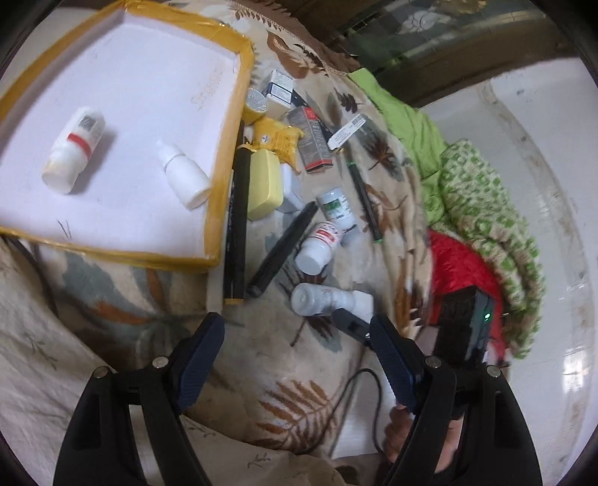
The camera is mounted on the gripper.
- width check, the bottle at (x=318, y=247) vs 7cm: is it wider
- no
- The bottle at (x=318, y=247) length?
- 6cm
